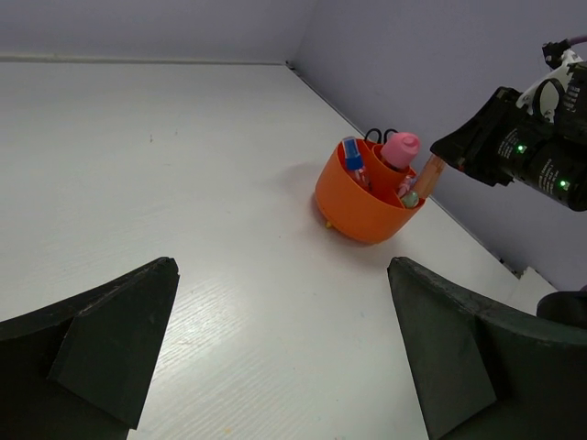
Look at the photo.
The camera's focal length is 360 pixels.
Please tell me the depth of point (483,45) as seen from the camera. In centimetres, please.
It's 64.3 centimetres away.
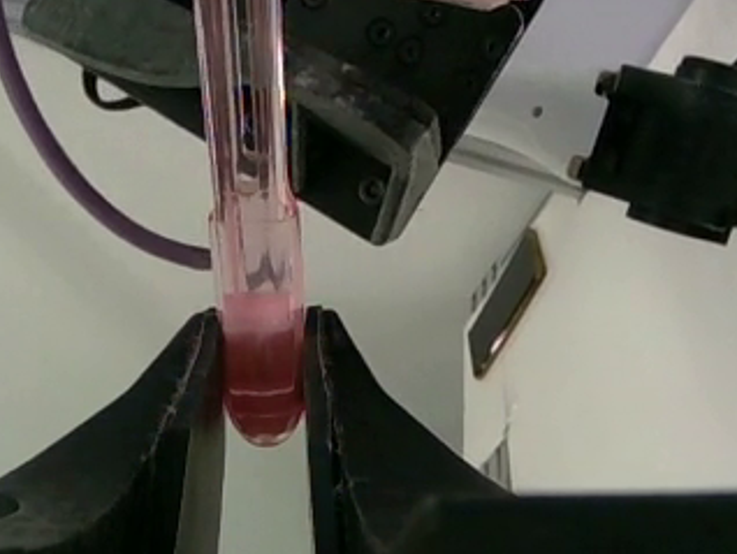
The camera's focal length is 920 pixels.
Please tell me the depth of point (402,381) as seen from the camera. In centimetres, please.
It's 114.0 centimetres away.
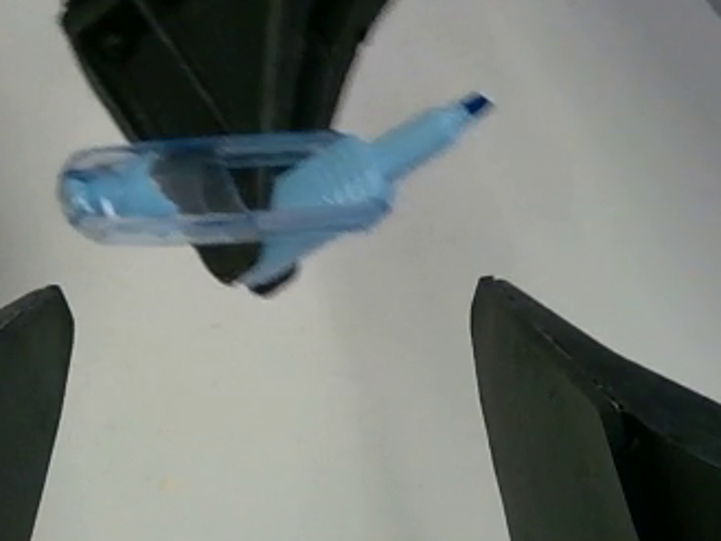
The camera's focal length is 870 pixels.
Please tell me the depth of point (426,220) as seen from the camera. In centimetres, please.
It's 59.4 centimetres away.
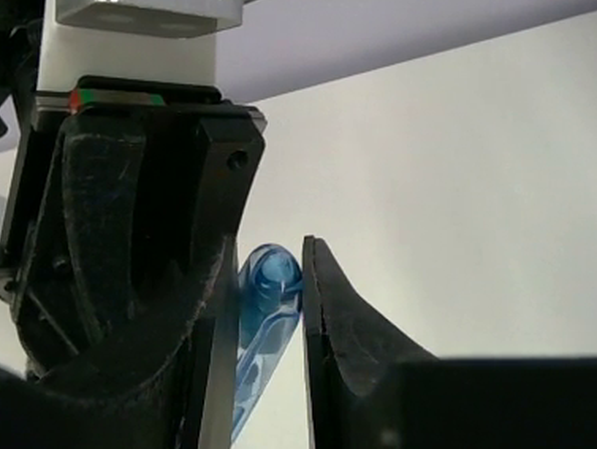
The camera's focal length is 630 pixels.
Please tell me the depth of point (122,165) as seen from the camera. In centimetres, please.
It's 18.6 centimetres away.
